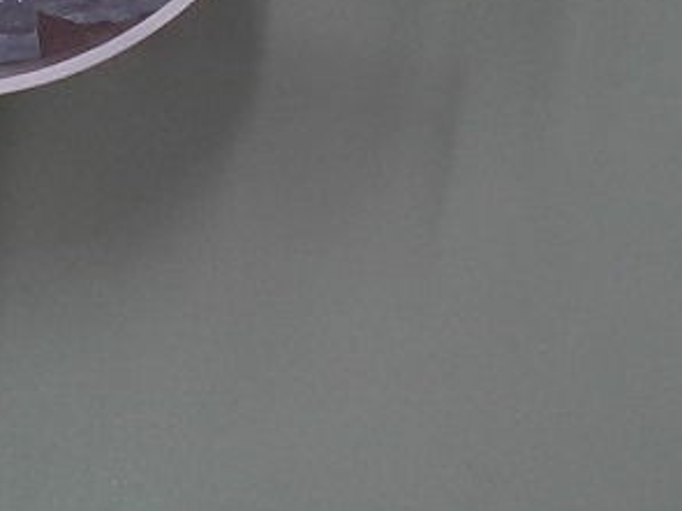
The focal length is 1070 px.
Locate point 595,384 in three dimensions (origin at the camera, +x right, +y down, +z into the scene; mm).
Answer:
(88, 45, 388)

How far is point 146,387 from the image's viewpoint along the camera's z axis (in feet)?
1.18

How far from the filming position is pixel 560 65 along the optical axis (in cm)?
38.2

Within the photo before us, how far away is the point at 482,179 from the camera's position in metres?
0.38

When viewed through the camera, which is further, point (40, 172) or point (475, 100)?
point (475, 100)

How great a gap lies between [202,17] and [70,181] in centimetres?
7.2

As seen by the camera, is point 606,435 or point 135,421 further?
point 606,435

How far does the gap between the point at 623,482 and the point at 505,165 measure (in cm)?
11.9

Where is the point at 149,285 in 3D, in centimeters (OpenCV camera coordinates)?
(-6.5, 1.0, 35.9)

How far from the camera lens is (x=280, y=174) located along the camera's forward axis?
1.201 ft

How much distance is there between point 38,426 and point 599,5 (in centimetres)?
24.2

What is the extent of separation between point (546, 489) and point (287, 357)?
0.337ft

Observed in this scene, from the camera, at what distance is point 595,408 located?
388mm

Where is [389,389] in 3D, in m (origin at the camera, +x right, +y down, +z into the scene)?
(0.016, 0.046, 0.375)

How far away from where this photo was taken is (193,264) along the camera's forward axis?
362 millimetres

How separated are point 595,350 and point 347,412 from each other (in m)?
0.09

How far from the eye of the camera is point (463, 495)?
38.1 centimetres

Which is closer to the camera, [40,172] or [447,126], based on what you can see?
[40,172]

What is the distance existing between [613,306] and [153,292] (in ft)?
0.53

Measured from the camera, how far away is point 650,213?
0.39 meters

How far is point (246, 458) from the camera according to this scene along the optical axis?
0.37m
